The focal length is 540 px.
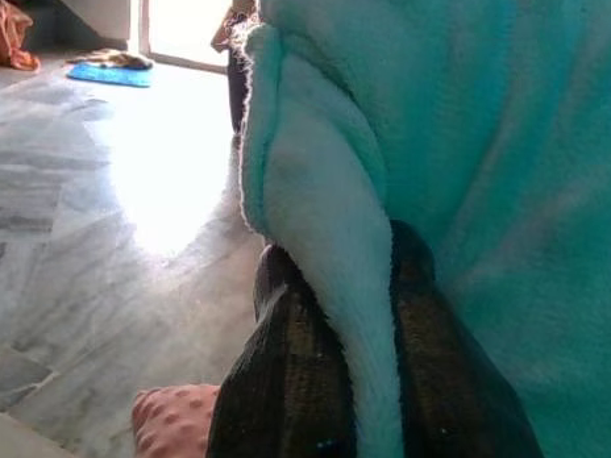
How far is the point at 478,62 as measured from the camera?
0.097m

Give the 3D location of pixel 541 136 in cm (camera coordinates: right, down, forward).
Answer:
(4.3, -1.7, 9.7)

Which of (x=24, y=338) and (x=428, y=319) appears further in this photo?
(x=24, y=338)

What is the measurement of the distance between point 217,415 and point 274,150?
40 millimetres

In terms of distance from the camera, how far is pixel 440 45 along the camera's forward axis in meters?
0.095

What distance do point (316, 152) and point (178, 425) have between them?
0.311 m

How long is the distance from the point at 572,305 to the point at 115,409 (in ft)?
2.686

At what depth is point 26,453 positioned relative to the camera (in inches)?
27.94

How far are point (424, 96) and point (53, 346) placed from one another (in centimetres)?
91.7

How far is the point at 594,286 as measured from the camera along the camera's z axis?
0.087 metres

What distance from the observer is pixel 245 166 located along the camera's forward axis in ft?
0.278

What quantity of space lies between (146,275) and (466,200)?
3.459 feet

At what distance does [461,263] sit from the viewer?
9.7cm

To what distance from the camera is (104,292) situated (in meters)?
1.015

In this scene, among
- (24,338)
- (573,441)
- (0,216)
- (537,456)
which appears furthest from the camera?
(0,216)

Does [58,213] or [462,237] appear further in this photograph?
[58,213]

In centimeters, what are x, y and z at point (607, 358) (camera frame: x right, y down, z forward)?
(4.7, 2.0, 8.3)

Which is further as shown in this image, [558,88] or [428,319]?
[558,88]

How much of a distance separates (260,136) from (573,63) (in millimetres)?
61

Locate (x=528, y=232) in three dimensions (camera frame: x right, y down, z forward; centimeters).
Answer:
(3.9, 0.1, 9.3)

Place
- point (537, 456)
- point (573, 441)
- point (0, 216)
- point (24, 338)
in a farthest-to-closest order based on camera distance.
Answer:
point (0, 216) → point (24, 338) → point (573, 441) → point (537, 456)

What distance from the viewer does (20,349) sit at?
85.7 centimetres

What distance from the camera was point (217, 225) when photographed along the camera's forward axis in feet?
4.331
